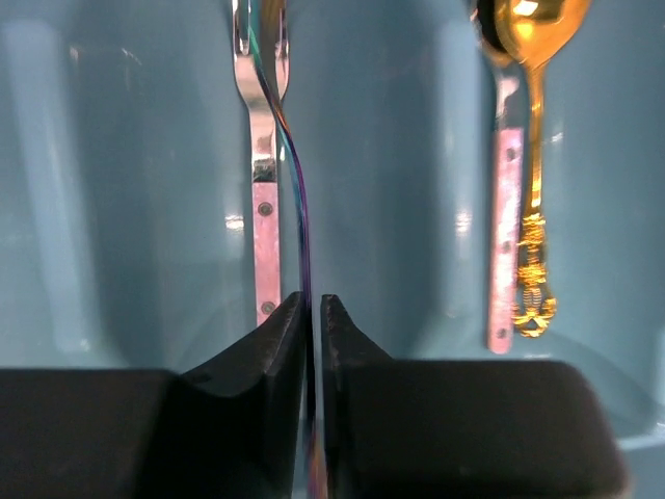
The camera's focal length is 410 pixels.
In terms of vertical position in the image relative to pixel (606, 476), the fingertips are further up.
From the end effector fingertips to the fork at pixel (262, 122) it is 3.4 inches.
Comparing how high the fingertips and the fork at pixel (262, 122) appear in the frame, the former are lower.
